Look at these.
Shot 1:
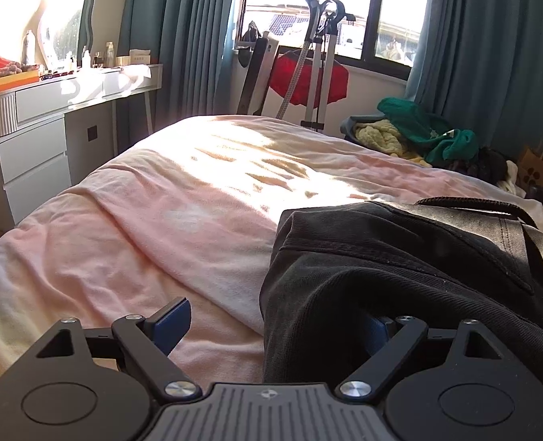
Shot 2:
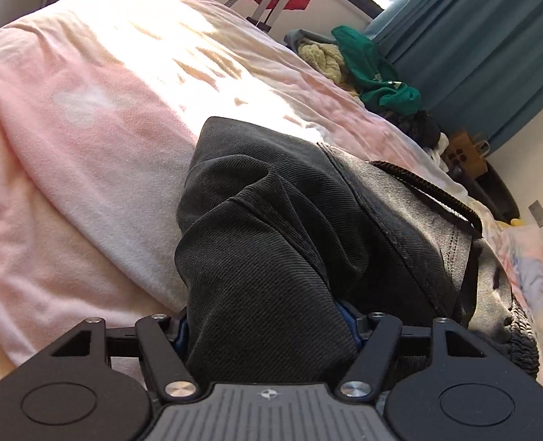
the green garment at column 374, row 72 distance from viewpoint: 129 cm
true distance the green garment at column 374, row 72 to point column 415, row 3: 49 cm
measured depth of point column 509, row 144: 154 cm
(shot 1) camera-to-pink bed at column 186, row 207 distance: 36 cm
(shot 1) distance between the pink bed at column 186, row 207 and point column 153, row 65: 152 cm
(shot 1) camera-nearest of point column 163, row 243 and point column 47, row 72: Point column 163, row 243
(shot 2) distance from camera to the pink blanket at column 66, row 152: 16 cm
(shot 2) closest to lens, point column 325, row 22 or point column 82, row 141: Point column 82, row 141
